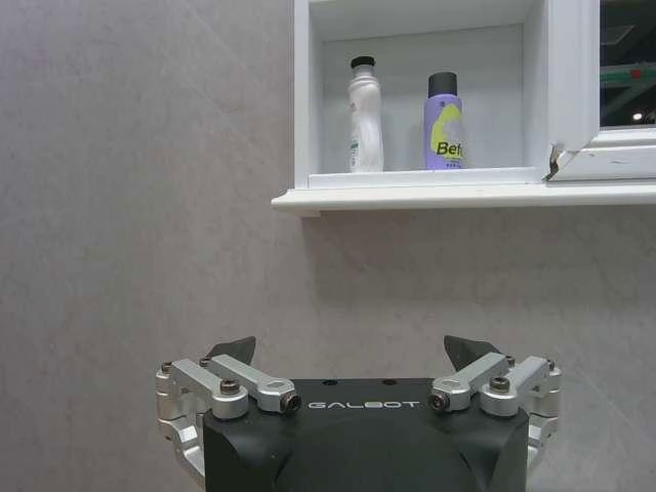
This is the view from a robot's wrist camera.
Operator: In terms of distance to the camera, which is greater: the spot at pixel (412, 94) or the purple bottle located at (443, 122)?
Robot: The spot at pixel (412, 94)
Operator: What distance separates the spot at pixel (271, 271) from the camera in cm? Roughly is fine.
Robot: 59 centimeters
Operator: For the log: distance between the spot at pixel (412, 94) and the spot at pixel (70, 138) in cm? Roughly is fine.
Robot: 55 centimeters
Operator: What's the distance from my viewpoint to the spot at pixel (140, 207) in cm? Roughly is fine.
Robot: 63 centimeters
